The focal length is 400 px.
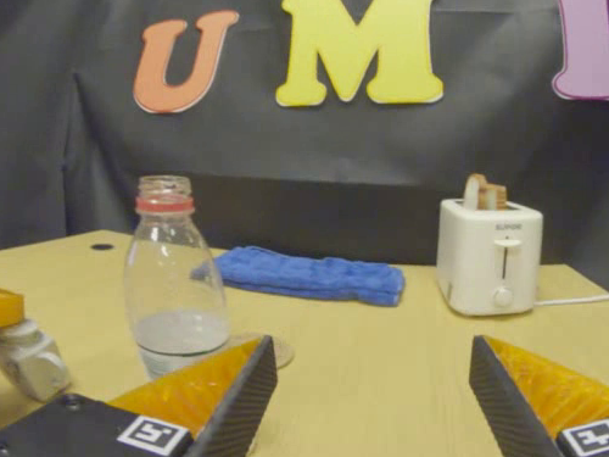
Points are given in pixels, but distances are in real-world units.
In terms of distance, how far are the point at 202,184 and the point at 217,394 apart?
0.813 m

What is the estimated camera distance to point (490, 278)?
0.469 m

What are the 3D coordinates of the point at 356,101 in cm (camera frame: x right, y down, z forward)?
(9.5, -27.6, 71.3)

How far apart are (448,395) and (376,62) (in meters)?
0.659

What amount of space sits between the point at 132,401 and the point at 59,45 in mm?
1386

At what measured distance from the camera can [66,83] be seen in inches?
41.11

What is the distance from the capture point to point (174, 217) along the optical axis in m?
0.210

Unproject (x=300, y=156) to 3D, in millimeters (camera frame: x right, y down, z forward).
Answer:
(-10, -162, 772)

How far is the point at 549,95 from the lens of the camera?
0.550m

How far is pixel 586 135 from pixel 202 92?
836 mm

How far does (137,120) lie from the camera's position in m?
0.954

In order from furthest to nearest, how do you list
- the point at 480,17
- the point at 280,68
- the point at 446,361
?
the point at 280,68, the point at 480,17, the point at 446,361

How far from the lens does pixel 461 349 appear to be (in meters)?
0.414

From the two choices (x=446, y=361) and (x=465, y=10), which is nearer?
(x=446, y=361)

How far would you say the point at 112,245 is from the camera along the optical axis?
2.882ft

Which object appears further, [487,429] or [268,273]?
[268,273]

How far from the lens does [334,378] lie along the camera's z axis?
1.238 ft

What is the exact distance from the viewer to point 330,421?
303 mm

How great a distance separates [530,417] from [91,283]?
26.76 inches

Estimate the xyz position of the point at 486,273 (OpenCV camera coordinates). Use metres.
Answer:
(0.233, 0.074, 0.469)

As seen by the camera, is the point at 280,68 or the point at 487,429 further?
the point at 280,68

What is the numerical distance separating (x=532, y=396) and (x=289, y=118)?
757 millimetres

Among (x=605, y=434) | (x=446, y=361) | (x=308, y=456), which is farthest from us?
(x=446, y=361)
